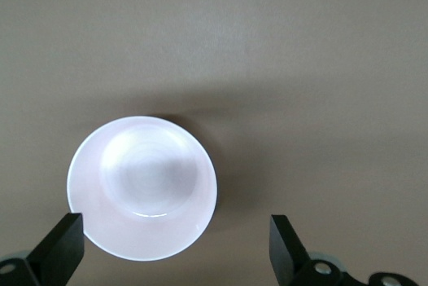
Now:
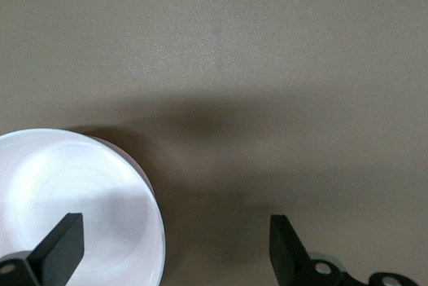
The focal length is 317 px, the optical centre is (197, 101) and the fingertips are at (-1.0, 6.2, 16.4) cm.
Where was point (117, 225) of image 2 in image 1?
[176, 182]
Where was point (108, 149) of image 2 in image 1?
[171, 129]
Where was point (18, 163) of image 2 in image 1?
[108, 141]
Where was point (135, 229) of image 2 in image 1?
[188, 185]
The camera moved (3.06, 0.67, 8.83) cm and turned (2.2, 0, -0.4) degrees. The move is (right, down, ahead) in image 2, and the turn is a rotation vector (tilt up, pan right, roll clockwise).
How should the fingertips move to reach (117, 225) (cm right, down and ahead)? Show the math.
In image 1: (176, 182)
Lens distortion: small
Corrected for the turn = (176, 182) rotated by (-2.2, 0, 0.4) degrees = (175, 195)
Parallax in x = 175 - 117 = 58 px
Pixels from centre = 175 - 197 = -22 px
Depth = (focal length * move right - pixels from centre * move ahead) / parallax = (317 * 3.06 - (-22) * 8.83) / 58 = (970.02 - (-194.26)) / 58 = 1164.28 / 58 = 20.1 cm
Right of the camera = (x - centre x) * depth / focal length = (117 - 197) * 20.1 / 317 = -5.1 cm
Down from the camera = (y - centre y) * depth / focal length = (225 - 101) * 20.1 / 317 = 7.9 cm
From the fingertips = (right, down, depth) - fingertips = (-5.1, 7.9, 20.1) - (-1.0, 6.2, 16.4) = (-4.1, 1.7, 3.7) cm
Would closing now pinch that exact spot? no
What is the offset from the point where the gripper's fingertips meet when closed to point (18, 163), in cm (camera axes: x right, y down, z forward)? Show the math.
In image 1: (108, 141)
Lens distortion: small
Corrected for the turn = (108, 141) rotated by (-2.2, 0, 0.4) degrees = (107, 153)
Parallax in x = 107 - 18 = 89 px
Pixels from centre = 107 - 197 = -90 px
Depth = (focal length * move right - pixels from centre * move ahead) / parallax = (317 * 3.06 - (-90) * 8.83) / 89 = (970.02 - (-794.7)) / 89 = 1764.72 / 89 = 19.8 cm
Right of the camera ~ -11.4 cm
Down from the camera ~ 3.9 cm
From the fingertips = (right, down, depth) - fingertips = (-11.4, 3.9, 19.8) - (-1.0, 6.2, 16.4) = (-10.4, -2.3, 3.4) cm
Would closing now pinch that exact spot? no
